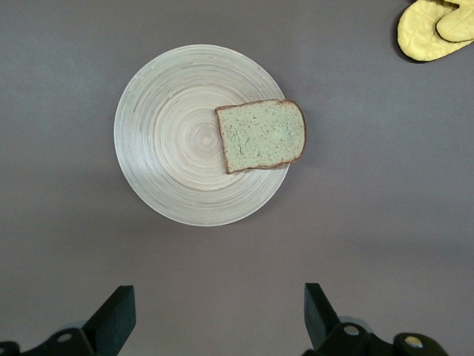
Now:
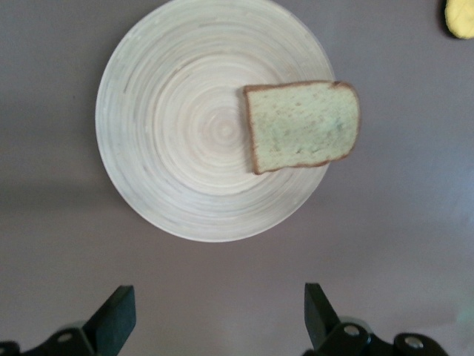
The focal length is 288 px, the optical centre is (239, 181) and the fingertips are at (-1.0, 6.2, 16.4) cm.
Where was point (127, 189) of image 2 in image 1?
[131, 176]
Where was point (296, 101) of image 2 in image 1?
[253, 115]
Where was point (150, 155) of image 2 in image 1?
[151, 155]
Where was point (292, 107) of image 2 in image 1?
[250, 120]
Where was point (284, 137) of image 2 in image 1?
[246, 143]
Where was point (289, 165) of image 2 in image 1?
[252, 166]
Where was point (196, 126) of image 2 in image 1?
[184, 136]
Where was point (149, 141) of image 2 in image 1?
[150, 145]
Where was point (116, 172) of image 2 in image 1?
[125, 164]
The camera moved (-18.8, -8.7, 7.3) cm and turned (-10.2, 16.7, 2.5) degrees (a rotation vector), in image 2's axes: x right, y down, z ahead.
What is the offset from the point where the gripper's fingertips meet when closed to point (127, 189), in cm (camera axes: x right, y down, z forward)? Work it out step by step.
In image 1: (131, 176)
Lens distortion: small
With the camera's turn undone = (131, 176) rotated by (10.2, -16.7, -2.5) degrees = (15, 126)
Disparity in x = 15 - 127 = -112 px
Pixels from centre = 15 - 239 = -224 px
Depth = (focal length * move right - pixels from centre * move ahead) / disparity = (288 * (-18.8) - (-224) * 7.3) / (-112) = (-5414.4 - (-1635.2)) / (-112) = -3779.2 / (-112) = 33.7 cm
Right of the camera = (x - centre x) * depth / focal length = (127 - 239) * 33.7 / 288 = -13.1 cm
Down from the camera = (y - centre y) * depth / focal length = (189 - 181) * 33.7 / 288 = 0.9 cm
Offset = (right, down, depth) - fingertips = (-13.1, 0.9, 33.7) - (-1.0, 6.2, 16.4) = (-12.1, -5.3, 17.3) cm
Between the fingers? no
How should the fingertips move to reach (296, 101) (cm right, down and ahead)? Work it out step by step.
In image 1: (253, 115)
Lens distortion: small
With the camera's turn undone = (253, 115) rotated by (10.2, -16.7, -2.5) degrees = (161, 56)
Disparity in x = 161 - 296 = -135 px
Pixels from centre = 161 - 239 = -78 px
Depth = (focal length * move right - pixels from centre * move ahead) / disparity = (288 * (-18.8) - (-78) * 7.3) / (-135) = (-5414.4 - (-569.4)) / (-135) = -4845 / (-135) = 35.9 cm
Right of the camera = (x - centre x) * depth / focal length = (296 - 239) * 35.9 / 288 = 7.1 cm
Down from the camera = (y - centre y) * depth / focal length = (101 - 181) * 35.9 / 288 = -10.0 cm
Offset = (right, down, depth) - fingertips = (7.1, -10.0, 35.9) - (-1.0, 6.2, 16.4) = (8.1, -16.2, 19.5) cm
Between the fingers? no
